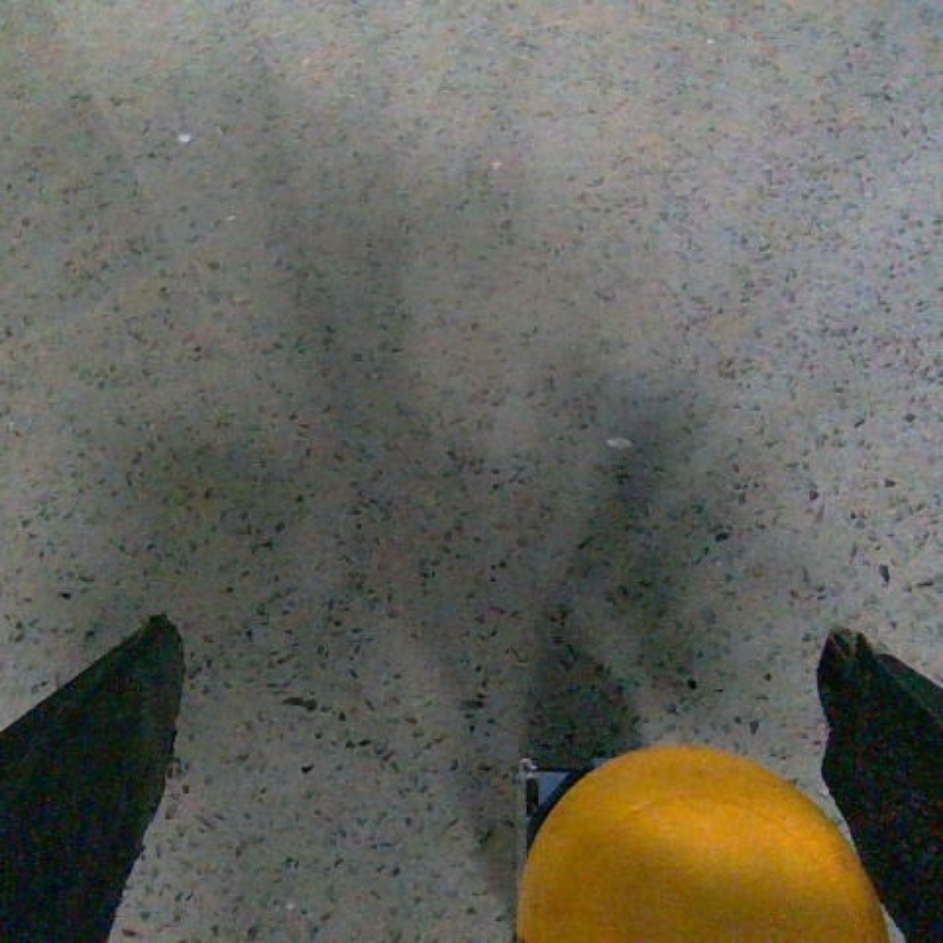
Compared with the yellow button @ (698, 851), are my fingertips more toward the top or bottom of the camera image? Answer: Top
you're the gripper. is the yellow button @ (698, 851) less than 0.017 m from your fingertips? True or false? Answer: False
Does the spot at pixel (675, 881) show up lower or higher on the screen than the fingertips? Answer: Lower
